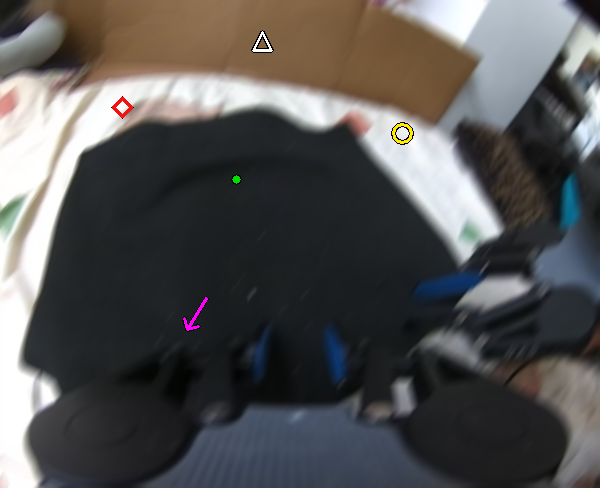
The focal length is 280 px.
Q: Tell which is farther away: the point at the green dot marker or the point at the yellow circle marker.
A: The point at the yellow circle marker.
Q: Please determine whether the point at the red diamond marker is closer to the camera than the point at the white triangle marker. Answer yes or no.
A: Yes.
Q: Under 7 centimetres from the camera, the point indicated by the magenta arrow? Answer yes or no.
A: No.
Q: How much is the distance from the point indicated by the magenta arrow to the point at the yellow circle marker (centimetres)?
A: 43.8 centimetres.
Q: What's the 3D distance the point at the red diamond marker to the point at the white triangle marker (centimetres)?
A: 27.7 centimetres.
